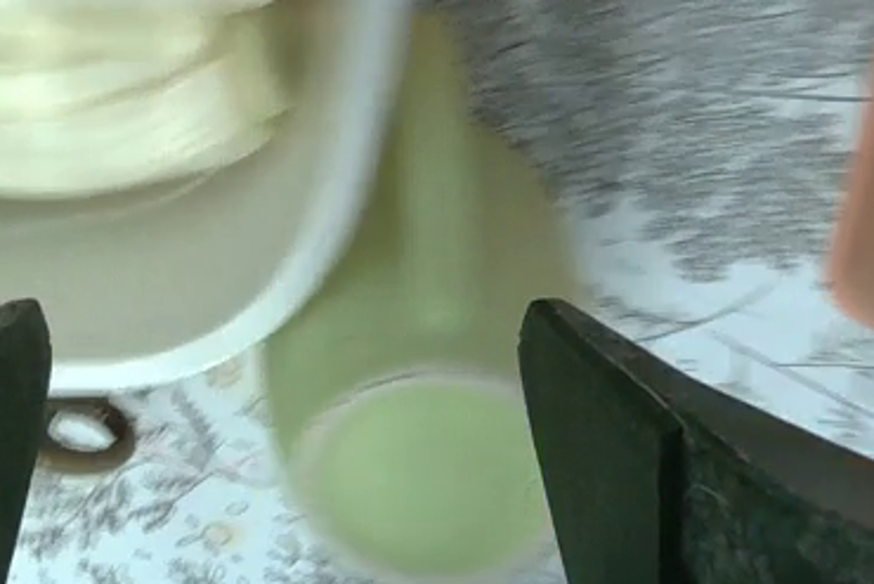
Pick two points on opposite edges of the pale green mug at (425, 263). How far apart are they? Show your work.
True span: about 11.5 cm
Endpoints: (392, 578), (450, 35)
Apparent span = sqrt((450 - 392)^2 + (578 - 35)^2) = 546 px
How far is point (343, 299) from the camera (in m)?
0.206
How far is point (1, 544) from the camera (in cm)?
12.5
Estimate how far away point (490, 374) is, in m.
0.190
